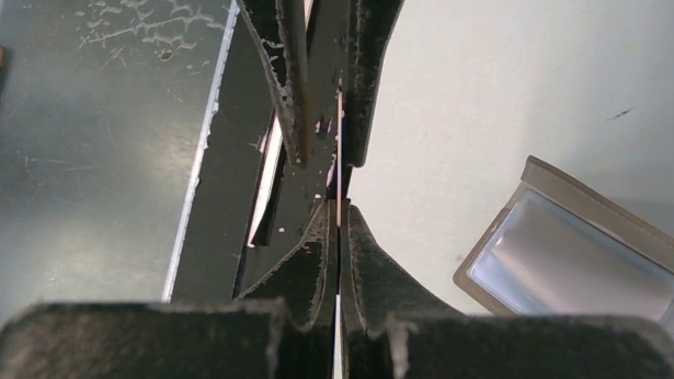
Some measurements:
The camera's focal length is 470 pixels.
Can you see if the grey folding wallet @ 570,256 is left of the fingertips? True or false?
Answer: False.
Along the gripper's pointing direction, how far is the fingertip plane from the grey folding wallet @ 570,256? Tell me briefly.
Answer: The approach depth from the fingertips to the grey folding wallet @ 570,256 is about 5.0 centimeters.
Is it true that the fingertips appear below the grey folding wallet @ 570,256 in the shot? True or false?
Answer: False.
